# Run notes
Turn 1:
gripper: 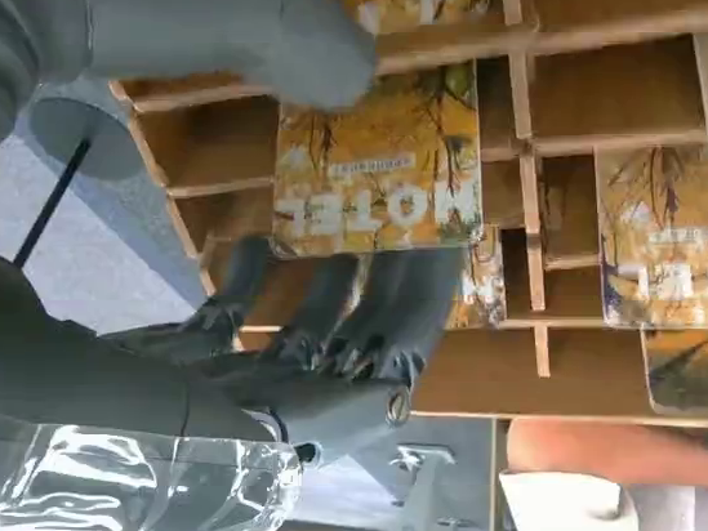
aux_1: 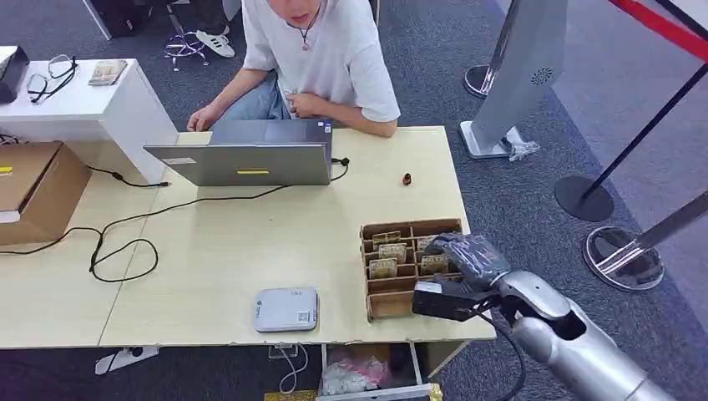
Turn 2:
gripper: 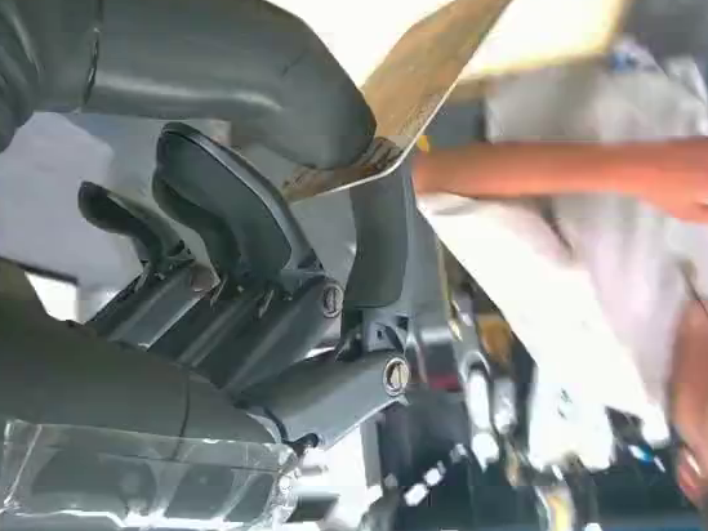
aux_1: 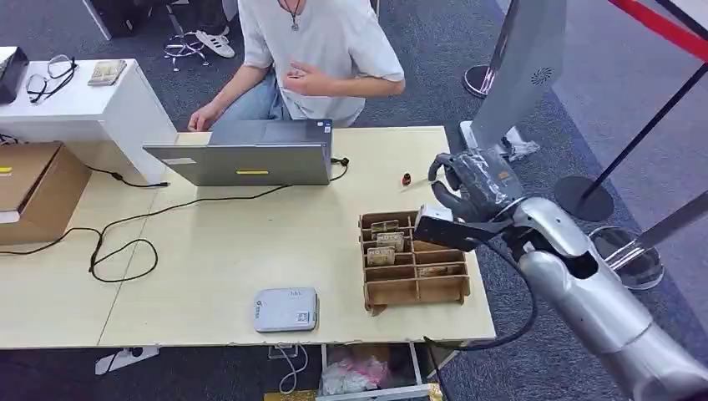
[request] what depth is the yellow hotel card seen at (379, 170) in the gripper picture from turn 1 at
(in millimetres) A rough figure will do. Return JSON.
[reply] {"answer_mm": 138}
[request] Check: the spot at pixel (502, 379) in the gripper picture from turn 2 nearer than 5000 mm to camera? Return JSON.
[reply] {"answer": true}
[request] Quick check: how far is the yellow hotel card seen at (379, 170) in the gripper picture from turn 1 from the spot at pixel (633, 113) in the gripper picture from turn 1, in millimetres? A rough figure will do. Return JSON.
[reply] {"answer_mm": 60}
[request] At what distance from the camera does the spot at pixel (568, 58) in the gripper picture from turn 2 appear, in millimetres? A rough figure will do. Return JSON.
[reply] {"answer_mm": 577}
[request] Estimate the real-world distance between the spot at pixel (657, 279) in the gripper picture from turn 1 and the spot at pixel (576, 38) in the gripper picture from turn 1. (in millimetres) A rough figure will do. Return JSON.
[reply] {"answer_mm": 59}
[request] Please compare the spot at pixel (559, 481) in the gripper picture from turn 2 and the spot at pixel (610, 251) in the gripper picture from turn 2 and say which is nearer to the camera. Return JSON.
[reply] {"answer": "spot at pixel (610, 251) in the gripper picture from turn 2"}
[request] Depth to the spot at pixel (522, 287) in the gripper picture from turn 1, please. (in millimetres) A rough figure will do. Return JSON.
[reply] {"answer_mm": 160}
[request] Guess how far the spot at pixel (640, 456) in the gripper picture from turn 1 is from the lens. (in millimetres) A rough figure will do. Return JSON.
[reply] {"answer_mm": 519}
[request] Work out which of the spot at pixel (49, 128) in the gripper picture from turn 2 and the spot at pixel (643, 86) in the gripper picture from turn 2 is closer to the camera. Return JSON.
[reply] {"answer": "spot at pixel (643, 86) in the gripper picture from turn 2"}
